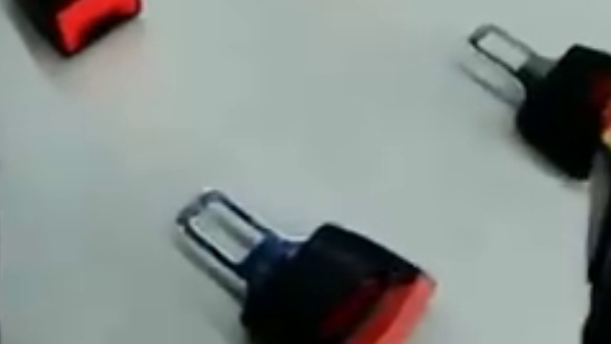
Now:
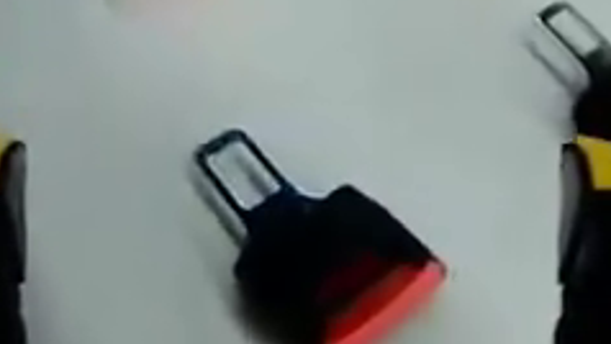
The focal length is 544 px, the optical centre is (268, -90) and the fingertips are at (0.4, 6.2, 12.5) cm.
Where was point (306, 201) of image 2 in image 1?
[291, 245]
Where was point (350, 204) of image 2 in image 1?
[334, 239]
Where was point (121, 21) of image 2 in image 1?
[73, 103]
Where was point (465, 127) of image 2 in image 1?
[419, 153]
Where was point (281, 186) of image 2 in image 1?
[264, 235]
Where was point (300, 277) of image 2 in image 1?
[305, 313]
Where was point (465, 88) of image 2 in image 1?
[412, 118]
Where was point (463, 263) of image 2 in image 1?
[445, 271]
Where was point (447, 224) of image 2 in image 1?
[423, 242]
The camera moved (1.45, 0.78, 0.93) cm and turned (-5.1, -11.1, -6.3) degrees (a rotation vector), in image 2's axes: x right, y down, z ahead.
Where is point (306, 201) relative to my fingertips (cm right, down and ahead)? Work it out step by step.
In image 1: (291, 245)
Lens distortion: too large to triangulate
Estimated depth ≈ 14.7 cm
Right of the camera ≈ 1.2 cm
Down from the camera ≈ 8.8 cm
From the fingertips = (right, down, depth) - fingertips = (1.2, 8.8, 14.7) - (0.4, 6.2, 12.5) = (0.8, 2.6, 2.2) cm
Would closing now pinch that exact spot? no
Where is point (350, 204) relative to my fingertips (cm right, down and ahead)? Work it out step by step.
In image 1: (334, 239)
Lens distortion: too large to triangulate
Estimated depth ≈ 13.9 cm
Right of the camera ≈ 2.4 cm
Down from the camera ≈ 8.5 cm
From the fingertips = (right, down, depth) - fingertips = (2.4, 8.5, 13.9) - (0.4, 6.2, 12.5) = (2.0, 2.3, 1.4) cm
Would closing now pinch that exact spot? no
